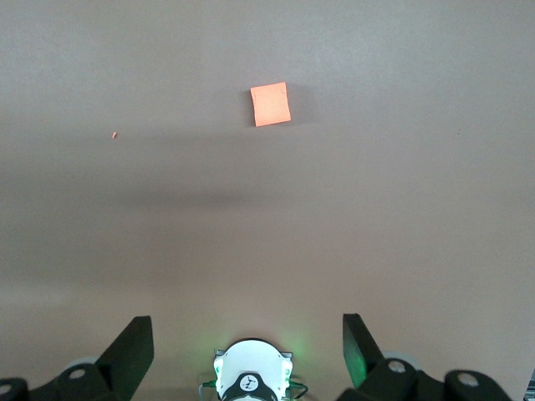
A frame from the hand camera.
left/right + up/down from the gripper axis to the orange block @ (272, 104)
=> You'd move 0.019 metres to the right and 0.176 metres up.
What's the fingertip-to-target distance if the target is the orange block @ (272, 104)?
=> It's 0.435 metres.
